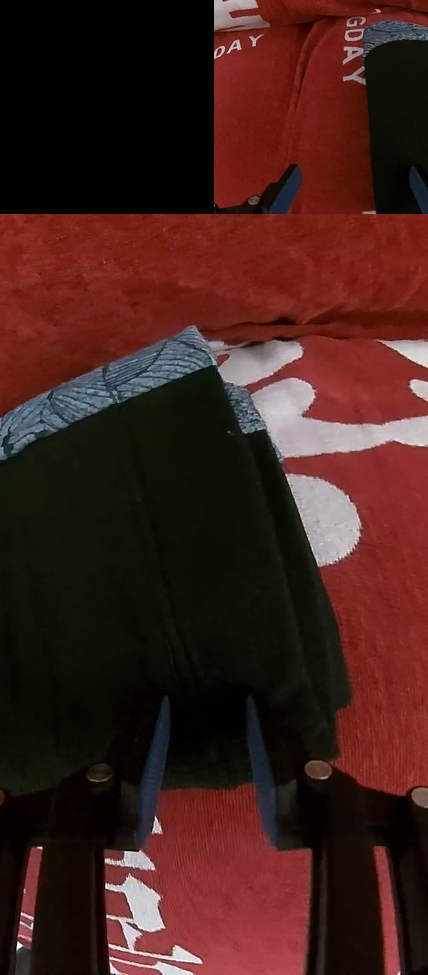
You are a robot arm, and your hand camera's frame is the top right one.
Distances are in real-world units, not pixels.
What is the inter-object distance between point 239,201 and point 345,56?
264mm

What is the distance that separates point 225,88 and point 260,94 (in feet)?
0.237

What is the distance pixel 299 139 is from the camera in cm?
21.8

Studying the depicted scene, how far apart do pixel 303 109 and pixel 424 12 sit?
0.278m

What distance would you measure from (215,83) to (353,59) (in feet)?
0.790

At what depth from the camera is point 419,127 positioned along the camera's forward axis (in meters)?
0.131

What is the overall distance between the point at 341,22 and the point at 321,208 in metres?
0.290

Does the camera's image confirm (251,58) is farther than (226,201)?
Yes

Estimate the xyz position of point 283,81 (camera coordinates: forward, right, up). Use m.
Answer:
(0.260, -0.059, 0.039)

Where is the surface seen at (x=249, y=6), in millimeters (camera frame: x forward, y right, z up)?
(215, -119, 155)

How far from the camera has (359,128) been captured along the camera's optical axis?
0.667 feet

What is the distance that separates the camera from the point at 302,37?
289 millimetres

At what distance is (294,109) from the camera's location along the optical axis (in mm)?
242

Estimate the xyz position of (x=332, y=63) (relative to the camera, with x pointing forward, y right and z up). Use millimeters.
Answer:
(246, 15, 64)

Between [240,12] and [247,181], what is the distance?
0.842 ft

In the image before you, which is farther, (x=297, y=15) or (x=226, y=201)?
(x=297, y=15)

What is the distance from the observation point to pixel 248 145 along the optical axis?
22.6 cm

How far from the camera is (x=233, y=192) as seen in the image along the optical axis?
0.672 ft

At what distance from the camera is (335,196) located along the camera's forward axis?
18.1cm

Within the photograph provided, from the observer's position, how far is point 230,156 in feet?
0.725

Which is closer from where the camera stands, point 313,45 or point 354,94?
point 354,94
